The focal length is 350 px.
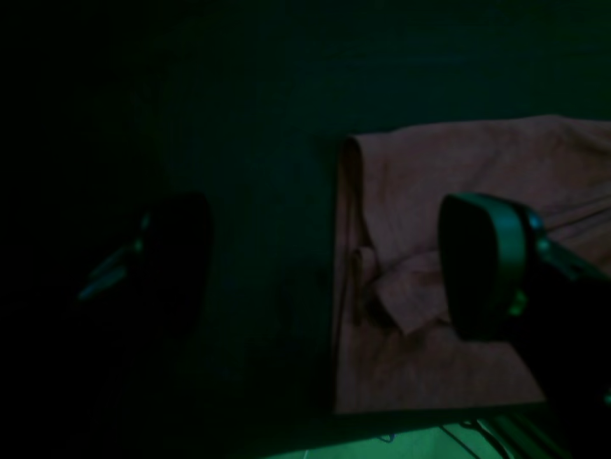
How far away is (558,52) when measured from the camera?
8.90 inches

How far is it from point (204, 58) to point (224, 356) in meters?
0.179

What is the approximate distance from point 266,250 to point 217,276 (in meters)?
0.033

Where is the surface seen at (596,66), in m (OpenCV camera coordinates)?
(0.205, -0.115, 0.228)

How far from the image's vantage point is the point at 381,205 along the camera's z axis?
0.708 ft

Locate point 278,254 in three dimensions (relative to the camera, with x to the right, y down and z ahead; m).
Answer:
(-0.016, 0.016, 0.215)

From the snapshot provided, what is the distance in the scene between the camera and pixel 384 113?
21.8 centimetres

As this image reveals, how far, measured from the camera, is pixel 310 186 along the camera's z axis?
0.215 m

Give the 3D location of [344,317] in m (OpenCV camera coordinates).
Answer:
(0.025, 0.055, 0.214)

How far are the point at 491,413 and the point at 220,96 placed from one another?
0.901ft

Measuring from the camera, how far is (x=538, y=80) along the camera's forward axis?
0.738ft

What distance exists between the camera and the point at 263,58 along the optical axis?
0.213 metres

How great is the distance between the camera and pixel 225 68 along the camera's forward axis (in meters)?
0.212

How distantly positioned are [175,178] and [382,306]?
147 mm

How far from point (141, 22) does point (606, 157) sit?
31.6cm

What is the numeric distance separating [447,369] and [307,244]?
0.122m

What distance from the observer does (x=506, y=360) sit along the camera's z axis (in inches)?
8.61

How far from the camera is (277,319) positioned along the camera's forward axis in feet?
0.706
